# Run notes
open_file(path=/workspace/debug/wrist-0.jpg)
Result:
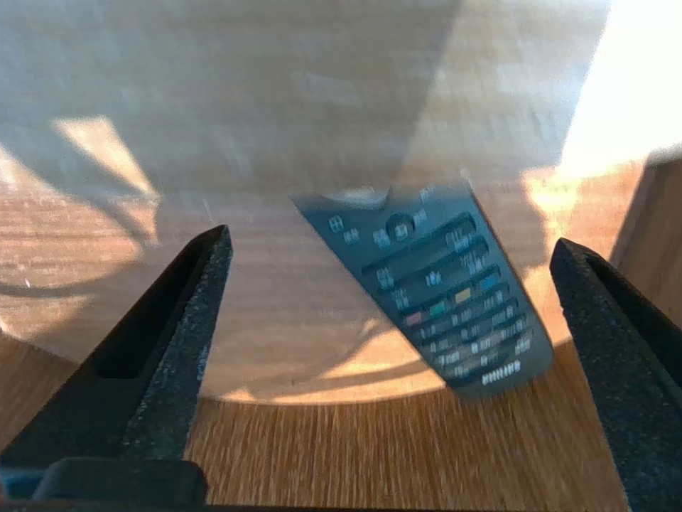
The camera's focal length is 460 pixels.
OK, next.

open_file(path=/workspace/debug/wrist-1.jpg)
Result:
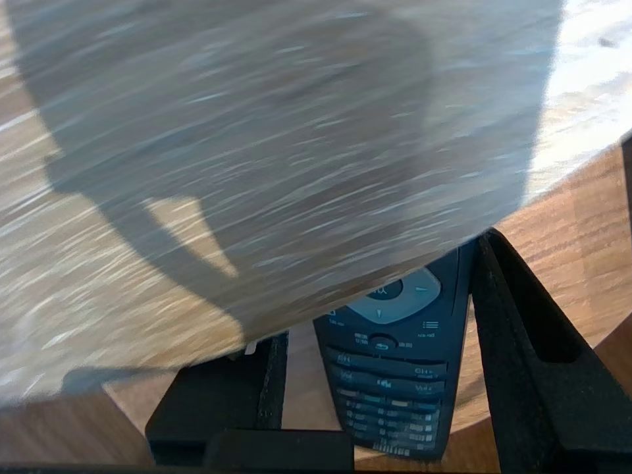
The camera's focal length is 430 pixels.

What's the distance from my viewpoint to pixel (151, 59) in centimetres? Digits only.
7.0
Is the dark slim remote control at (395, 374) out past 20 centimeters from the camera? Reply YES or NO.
NO
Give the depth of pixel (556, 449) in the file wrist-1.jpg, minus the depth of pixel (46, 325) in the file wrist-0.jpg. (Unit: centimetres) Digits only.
-12.9
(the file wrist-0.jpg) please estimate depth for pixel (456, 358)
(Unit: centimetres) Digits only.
17.8
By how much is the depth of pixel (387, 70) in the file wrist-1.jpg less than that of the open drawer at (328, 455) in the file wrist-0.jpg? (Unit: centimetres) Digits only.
13.1
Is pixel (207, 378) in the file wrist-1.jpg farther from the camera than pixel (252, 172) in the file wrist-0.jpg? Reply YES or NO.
NO
